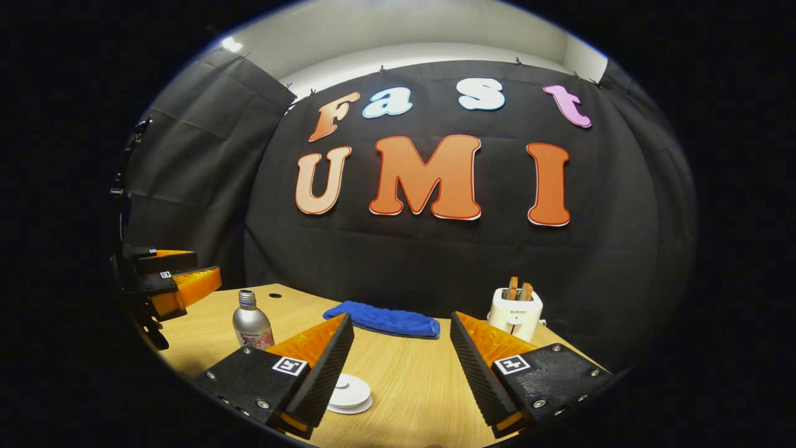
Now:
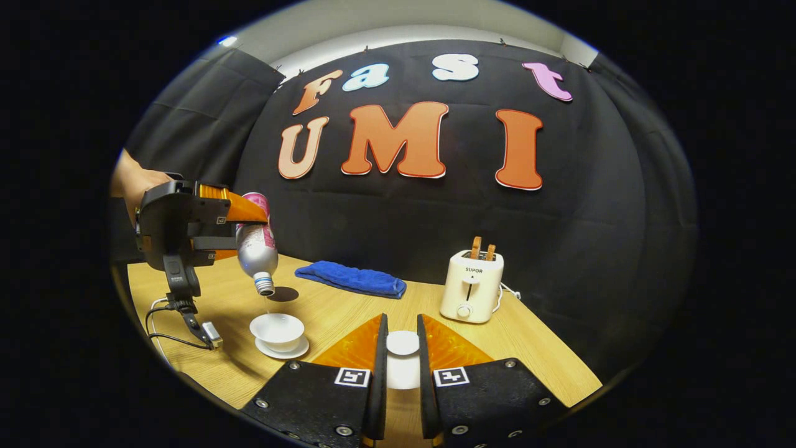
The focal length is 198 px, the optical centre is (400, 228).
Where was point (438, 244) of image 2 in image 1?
[470, 282]
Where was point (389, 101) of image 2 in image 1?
[417, 133]
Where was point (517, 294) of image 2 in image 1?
[543, 321]
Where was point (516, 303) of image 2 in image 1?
[546, 332]
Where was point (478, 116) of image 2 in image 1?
[509, 150]
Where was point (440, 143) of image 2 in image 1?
[474, 182]
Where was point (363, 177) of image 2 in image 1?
[394, 217]
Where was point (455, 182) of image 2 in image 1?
[488, 222]
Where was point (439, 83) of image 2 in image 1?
[467, 112]
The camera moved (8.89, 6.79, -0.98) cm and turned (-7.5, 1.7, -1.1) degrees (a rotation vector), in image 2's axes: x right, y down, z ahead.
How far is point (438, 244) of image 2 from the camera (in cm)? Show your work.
Same point in image 1: (470, 282)
Lens distortion: too large to triangulate
Estimated depth ≈ 61.6 cm
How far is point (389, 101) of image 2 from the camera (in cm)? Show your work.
Same point in image 1: (417, 133)
Lens distortion: too large to triangulate
Estimated depth ≈ 61.0 cm
